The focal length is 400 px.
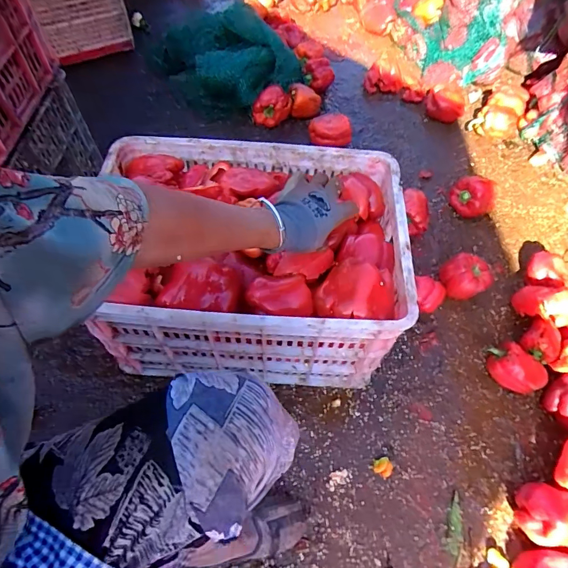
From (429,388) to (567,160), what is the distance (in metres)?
0.776

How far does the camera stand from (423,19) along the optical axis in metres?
1.462

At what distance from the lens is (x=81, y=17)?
1.322 meters

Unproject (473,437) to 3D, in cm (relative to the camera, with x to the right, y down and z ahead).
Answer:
(35.7, 28.8, 75.9)

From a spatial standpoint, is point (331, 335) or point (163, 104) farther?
point (163, 104)

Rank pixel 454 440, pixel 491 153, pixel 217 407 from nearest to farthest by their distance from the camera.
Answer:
pixel 217 407, pixel 454 440, pixel 491 153

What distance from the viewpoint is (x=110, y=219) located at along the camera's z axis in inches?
12.17

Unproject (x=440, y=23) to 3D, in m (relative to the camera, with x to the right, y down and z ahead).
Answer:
(0.533, -0.884, 1.371)

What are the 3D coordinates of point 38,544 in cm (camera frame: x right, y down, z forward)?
(-21.1, 22.4, 34.7)

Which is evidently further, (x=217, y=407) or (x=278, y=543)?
(x=278, y=543)

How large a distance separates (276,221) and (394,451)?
51.7 centimetres

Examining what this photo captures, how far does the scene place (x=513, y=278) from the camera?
93.6 centimetres

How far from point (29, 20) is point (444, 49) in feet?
4.005

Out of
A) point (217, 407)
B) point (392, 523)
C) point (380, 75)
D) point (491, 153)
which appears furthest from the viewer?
point (380, 75)

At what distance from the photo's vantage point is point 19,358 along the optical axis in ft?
0.982

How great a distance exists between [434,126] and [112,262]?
3.904 feet

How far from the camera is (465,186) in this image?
1.003 m

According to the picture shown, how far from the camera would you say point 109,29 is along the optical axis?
4.419 feet

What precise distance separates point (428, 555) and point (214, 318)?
529mm

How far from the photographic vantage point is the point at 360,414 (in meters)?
0.781

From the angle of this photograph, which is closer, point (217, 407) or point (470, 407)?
point (217, 407)

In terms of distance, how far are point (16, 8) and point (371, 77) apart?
0.997 meters

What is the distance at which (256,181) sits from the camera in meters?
0.708
